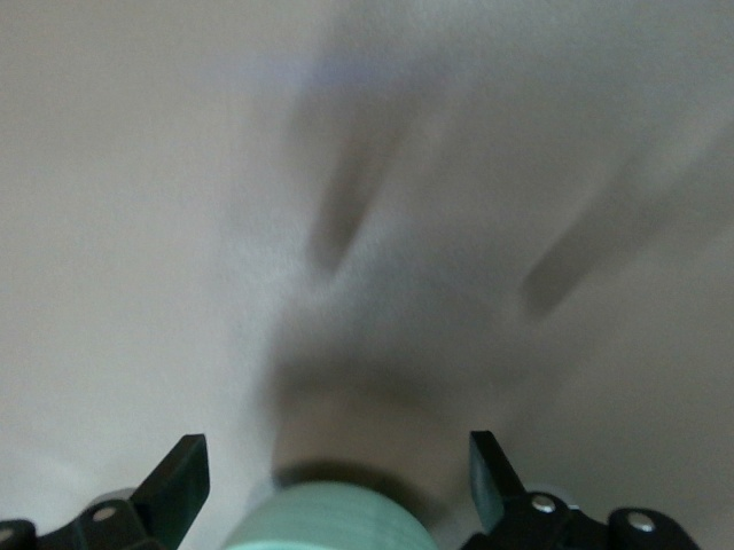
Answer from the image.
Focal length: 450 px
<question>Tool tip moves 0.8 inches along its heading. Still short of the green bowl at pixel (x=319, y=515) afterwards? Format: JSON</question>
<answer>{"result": true}</answer>
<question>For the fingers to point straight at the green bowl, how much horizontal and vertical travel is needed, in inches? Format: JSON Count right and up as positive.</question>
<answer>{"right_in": -0.5, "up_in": -2.3}</answer>
